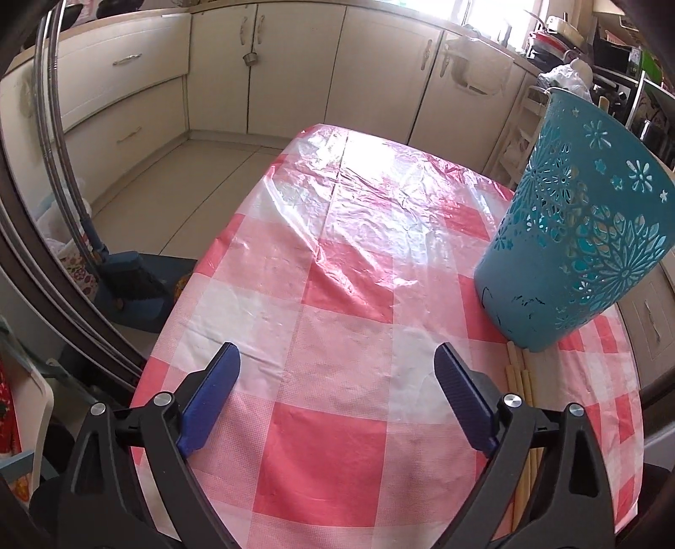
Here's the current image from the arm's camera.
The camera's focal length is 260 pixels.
Query: i need the depth for the red-and-white checked tablecloth at (x=329, y=296)
I need it in cm. No need to be exact. Number only.
Result: 15
Query: How far into the scene is the point at (x=402, y=398), counting from the camera in cm? No need to be exact. Number only.
Result: 12
Query: how far is it the red-and-white checked tablecloth at (x=329, y=296) to the point at (x=402, y=398)
I need it in cm. No need to be exact. Number only.
Result: 7
Query: Determine whether the point at (x=482, y=135) is located at a distance greater than 50 centimeters from the camera. Write 1 for yes and 0 for no.
Result: 1
Query: What's the as-the-crow-flies distance from the point at (x=260, y=285) to the point at (x=179, y=136) in cm? No need to be exact. Number only.
Result: 137
Query: distance from camera to the point at (x=125, y=260) in cm? No need to be exact. Number only.
Result: 35
Query: Is the point at (x=179, y=136) nearer the camera than the point at (x=514, y=388) is? Write 1 for yes and 0 for no.
Result: 0
